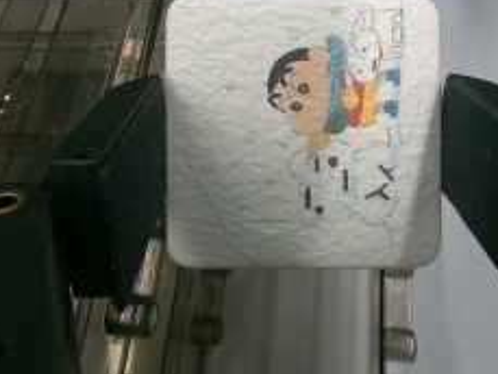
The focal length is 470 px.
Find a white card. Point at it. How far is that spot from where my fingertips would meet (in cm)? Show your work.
Where the fingertips would meet: at (311, 139), depth ~ 11.2 cm
White card: at (303, 72), depth ~ 9.7 cm
Forward = object depth - fingertip depth = 9.7 - 11.2 = -1.5 cm
Right of the fingertips ~ -0.3 cm
Down from the fingertips ~ -1.4 cm
Total distance = sqrt(forward**2 + right**2 + down**2) = sqrt((-1.5)**2 + (-0.3)**2 + (-1.4)**2) = 2.1 cm
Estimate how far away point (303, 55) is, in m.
0.10
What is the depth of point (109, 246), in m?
0.07
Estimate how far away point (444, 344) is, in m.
0.19
